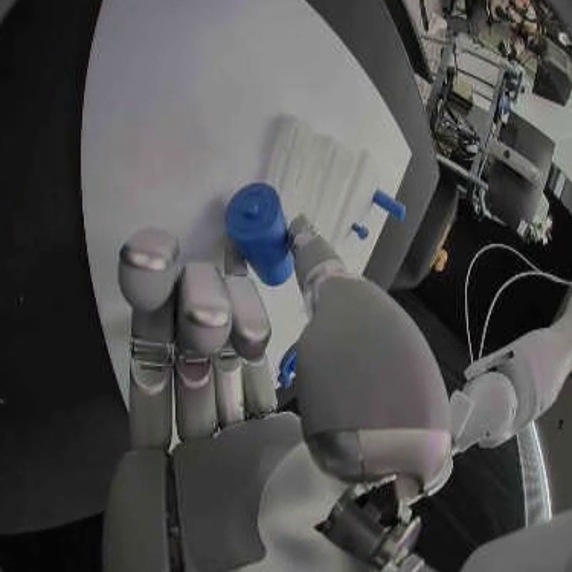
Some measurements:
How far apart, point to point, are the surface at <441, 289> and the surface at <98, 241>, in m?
3.41 m

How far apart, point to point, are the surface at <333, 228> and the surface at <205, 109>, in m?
0.16 m

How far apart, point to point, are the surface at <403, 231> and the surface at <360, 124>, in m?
0.37 m

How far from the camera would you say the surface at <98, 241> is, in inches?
3 in

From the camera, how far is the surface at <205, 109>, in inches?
3 in

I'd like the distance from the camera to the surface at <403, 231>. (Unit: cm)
46 cm

